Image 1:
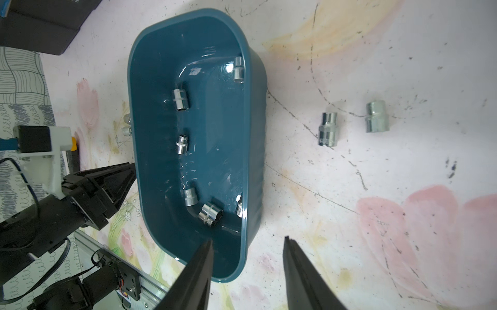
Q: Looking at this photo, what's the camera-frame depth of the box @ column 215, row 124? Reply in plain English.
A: The box @ column 215, row 124 sits 0.234 m from the camera.
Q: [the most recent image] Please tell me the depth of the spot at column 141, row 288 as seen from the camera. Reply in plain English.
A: The spot at column 141, row 288 sits 0.430 m from the camera.
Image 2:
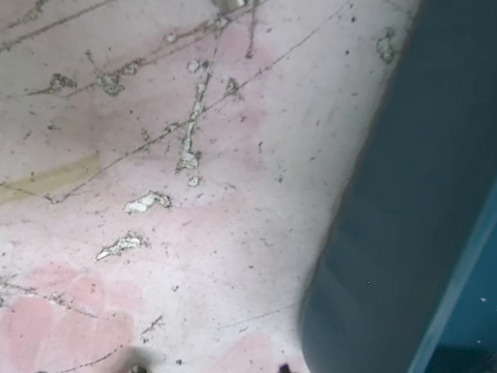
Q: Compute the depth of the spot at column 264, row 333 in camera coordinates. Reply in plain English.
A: The camera is separated from the spot at column 264, row 333 by 0.193 m.
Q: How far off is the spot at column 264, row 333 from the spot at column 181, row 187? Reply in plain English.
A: Measured point to point, the spot at column 181, row 187 and the spot at column 264, row 333 are 0.082 m apart.
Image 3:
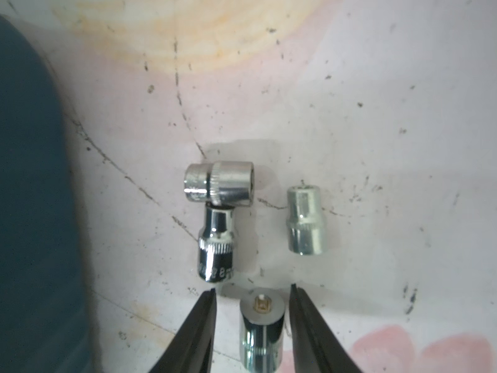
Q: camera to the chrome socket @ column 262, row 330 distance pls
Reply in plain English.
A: In this image, the depth of the chrome socket @ column 262, row 330 is roughly 0.085 m.
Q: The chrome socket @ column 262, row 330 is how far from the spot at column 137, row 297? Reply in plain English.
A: The direct distance between the spot at column 137, row 297 and the chrome socket @ column 262, row 330 works out to 0.068 m.
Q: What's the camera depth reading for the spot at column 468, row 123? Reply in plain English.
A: The photo places the spot at column 468, row 123 at a depth of 0.078 m.
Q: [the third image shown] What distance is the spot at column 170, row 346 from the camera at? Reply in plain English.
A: The spot at column 170, row 346 sits 0.064 m from the camera.
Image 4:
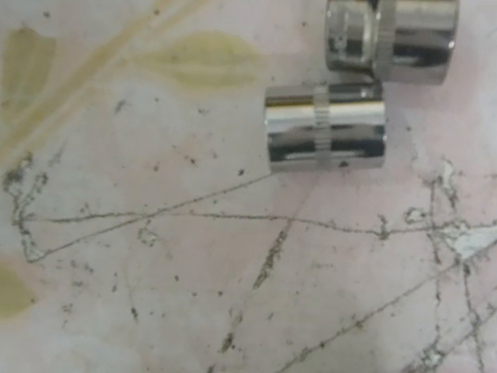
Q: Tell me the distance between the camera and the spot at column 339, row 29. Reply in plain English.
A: From the lens, the spot at column 339, row 29 is about 0.082 m away.
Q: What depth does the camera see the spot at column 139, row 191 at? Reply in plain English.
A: The camera sees the spot at column 139, row 191 at a depth of 0.110 m.
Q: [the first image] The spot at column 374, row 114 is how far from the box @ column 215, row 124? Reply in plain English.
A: A straight line from the box @ column 215, row 124 to the spot at column 374, row 114 would be 0.173 m long.
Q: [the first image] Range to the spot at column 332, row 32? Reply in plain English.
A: Measured from the camera, the spot at column 332, row 32 is 0.156 m away.
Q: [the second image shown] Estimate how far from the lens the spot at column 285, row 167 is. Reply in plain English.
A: The spot at column 285, row 167 lies at roughly 0.169 m from the camera.
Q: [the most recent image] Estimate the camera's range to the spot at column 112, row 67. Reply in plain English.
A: From the look of it, the spot at column 112, row 67 is 0.109 m from the camera.
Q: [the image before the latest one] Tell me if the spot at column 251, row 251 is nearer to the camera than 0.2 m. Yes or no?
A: Yes
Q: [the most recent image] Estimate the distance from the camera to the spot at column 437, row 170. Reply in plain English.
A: Seen from the camera, the spot at column 437, row 170 lies at a depth of 0.095 m.
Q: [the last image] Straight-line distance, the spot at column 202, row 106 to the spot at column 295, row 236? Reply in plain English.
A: The real-world distance between the spot at column 202, row 106 and the spot at column 295, row 236 is approximately 0.037 m.
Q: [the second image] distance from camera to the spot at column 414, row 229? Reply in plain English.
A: The spot at column 414, row 229 is at a depth of 0.137 m.
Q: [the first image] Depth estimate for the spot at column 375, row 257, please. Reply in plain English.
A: Relative to the camera, the spot at column 375, row 257 sits at a depth of 0.168 m.
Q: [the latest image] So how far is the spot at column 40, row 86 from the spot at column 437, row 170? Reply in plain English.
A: In the real scene, the spot at column 40, row 86 and the spot at column 437, row 170 are separated by 0.098 m, point to point.
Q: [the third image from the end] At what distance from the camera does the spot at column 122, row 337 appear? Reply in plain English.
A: The spot at column 122, row 337 sits 0.162 m from the camera.
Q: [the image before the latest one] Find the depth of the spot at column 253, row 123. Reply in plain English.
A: The spot at column 253, row 123 has a depth from the camera of 0.086 m.
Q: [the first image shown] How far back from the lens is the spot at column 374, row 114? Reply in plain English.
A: Looking through the camera, the spot at column 374, row 114 is about 0.141 m away.
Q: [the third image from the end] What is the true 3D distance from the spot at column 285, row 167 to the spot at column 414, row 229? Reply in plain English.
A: The spot at column 285, row 167 and the spot at column 414, row 229 are 0.052 m apart.
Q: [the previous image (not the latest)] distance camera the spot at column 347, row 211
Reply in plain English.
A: Seen from the camera, the spot at column 347, row 211 lies at a depth of 0.090 m.
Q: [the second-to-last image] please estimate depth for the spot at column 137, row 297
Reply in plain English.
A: The scene depth at the spot at column 137, row 297 is 0.111 m.
